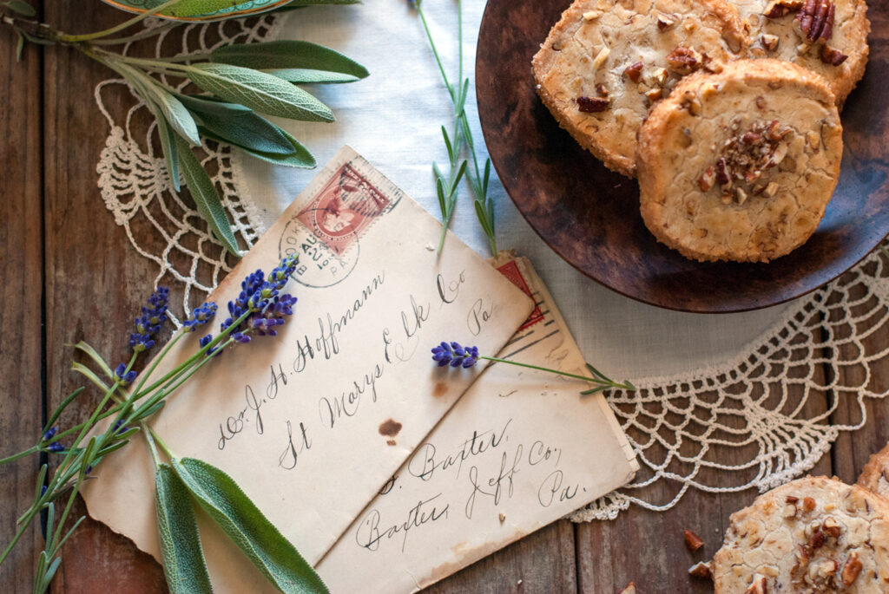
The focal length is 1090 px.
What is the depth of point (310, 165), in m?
0.346
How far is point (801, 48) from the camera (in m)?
0.320
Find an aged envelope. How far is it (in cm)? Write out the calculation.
Pixel: (323, 368)
Opposite edges: (155, 556), (440, 225)
Size in pixels = √((440 - 155)² + (556 - 225)²) = 437 px
Actual size ≈ 14.0 cm
Depth = focal length × actual size / size in pixels = 1090 × 14.0 / 437 = 34.9 cm
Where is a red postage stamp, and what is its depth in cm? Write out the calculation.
Pixel: (343, 210)
Opposite edges: (319, 238), (368, 181)
Size in pixels = √((368 - 319)² + (238 - 181)²) = 75 px
Actual size ≈ 2.5 cm
Depth = focal length × actual size / size in pixels = 1090 × 2.5 / 75 = 36.3 cm
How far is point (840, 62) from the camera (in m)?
0.320
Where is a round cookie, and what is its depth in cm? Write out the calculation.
Pixel: (740, 160)
Opposite edges: (655, 235), (826, 86)
Size in pixels = √((826 - 655)² + (235 - 86)²) = 227 px
Actual size ≈ 6.5 cm
Depth = focal length × actual size / size in pixels = 1090 × 6.5 / 227 = 31.2 cm
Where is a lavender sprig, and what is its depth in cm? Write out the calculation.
Pixel: (473, 358)
Opposite edges: (432, 350), (635, 386)
Size in pixels = √((635 - 432)² + (386 - 350)²) = 206 px
Actual size ≈ 6.5 cm
Depth = focal length × actual size / size in pixels = 1090 × 6.5 / 206 = 34.4 cm
